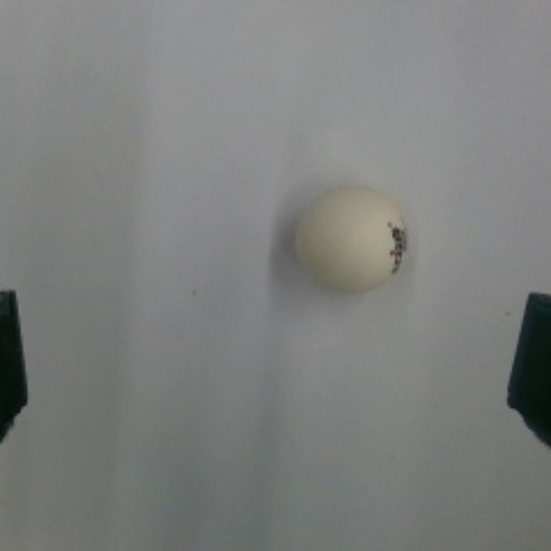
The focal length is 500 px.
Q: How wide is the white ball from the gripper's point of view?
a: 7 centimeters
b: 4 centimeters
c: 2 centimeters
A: b
